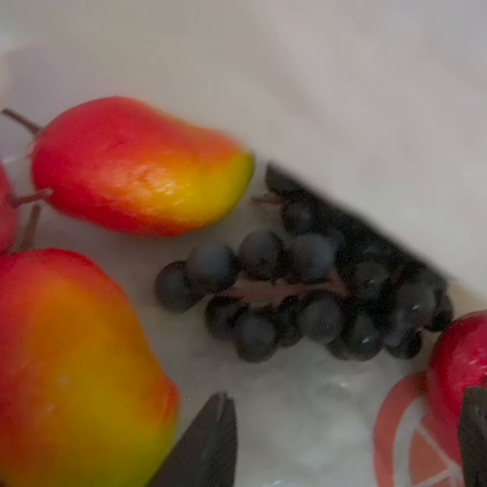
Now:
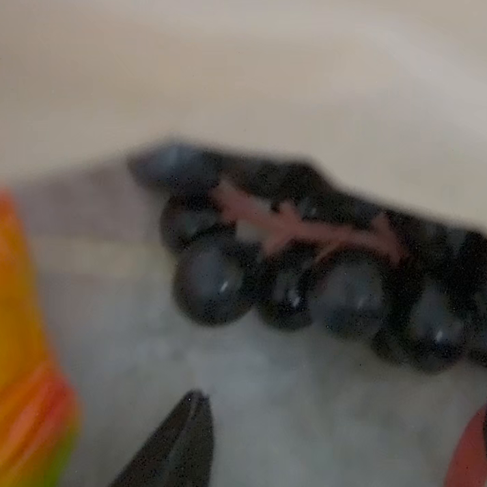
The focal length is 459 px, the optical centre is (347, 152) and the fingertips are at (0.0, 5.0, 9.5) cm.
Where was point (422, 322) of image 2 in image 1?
[357, 333]
